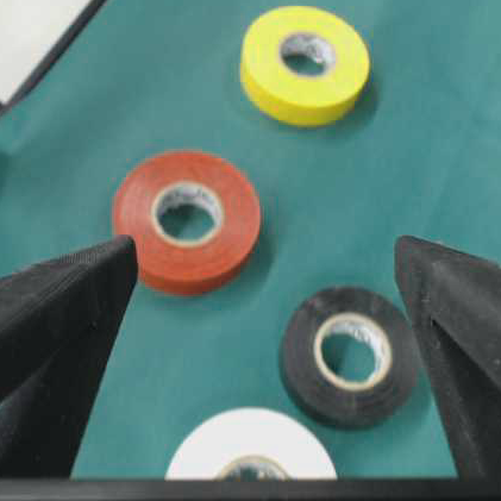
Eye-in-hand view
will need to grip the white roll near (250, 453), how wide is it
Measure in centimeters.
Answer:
approx. 2.6cm
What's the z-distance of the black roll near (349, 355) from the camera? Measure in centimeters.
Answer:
approx. 37.6cm
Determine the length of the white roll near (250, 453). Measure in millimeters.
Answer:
approx. 60mm
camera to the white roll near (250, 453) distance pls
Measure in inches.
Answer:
approx. 13.0in
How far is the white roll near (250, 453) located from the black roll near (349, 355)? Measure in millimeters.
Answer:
approx. 74mm
